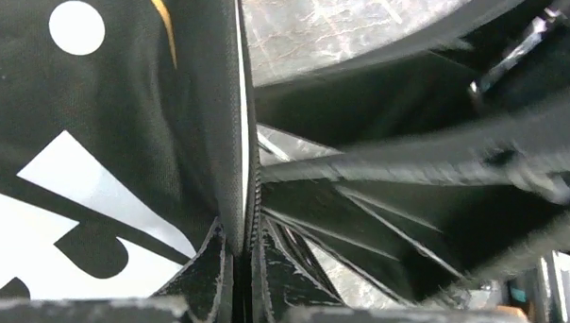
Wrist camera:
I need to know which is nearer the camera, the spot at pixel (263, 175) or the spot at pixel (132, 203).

That would be the spot at pixel (263, 175).

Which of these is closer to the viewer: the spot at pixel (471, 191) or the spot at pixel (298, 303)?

The spot at pixel (298, 303), it seems.

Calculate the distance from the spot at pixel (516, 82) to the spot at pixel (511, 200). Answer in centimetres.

~5.2cm

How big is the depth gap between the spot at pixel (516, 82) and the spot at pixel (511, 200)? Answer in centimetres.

3.0cm behind.

